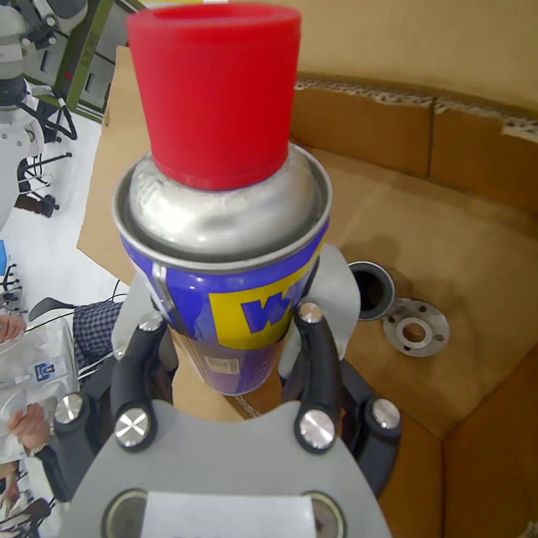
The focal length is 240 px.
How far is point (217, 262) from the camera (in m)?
0.064
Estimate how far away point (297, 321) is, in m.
0.088
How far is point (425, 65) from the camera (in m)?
0.096
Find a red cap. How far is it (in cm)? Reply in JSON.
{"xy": [215, 70], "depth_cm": 4.3}
